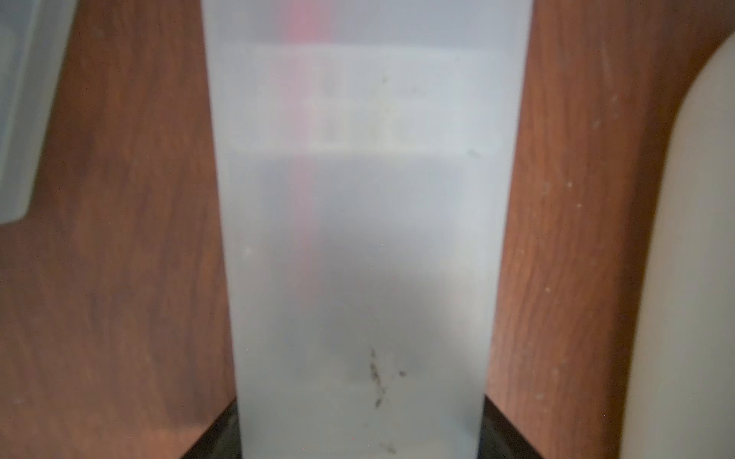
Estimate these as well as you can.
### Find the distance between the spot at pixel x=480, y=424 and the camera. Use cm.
Roughly 6.8 centimetres from the viewpoint.

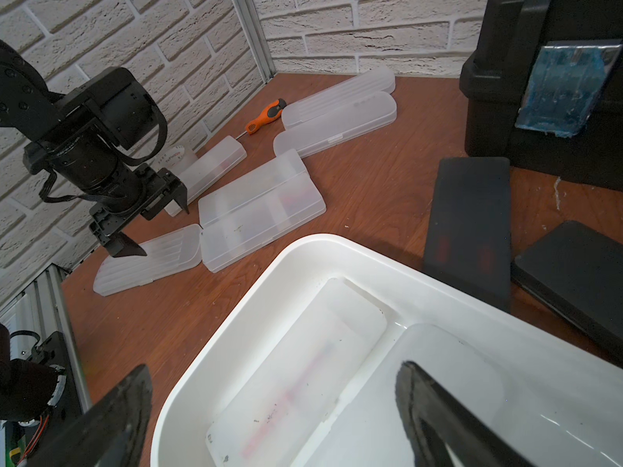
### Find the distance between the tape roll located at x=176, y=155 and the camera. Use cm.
Roughly 57.7 centimetres from the viewpoint.

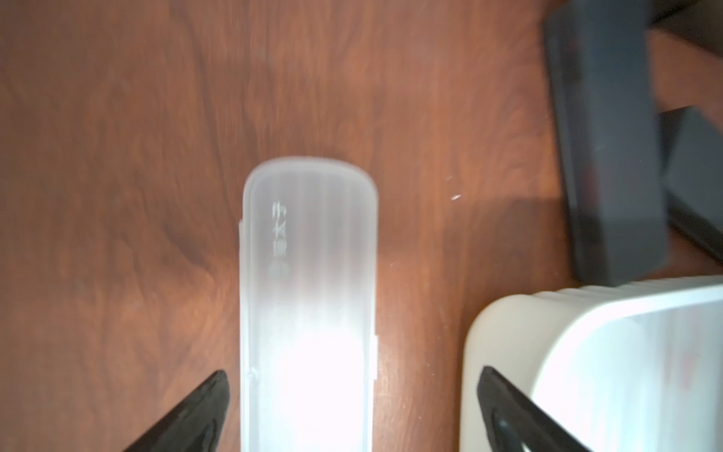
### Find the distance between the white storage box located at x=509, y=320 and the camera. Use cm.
Roughly 15.6 centimetres from the viewpoint.

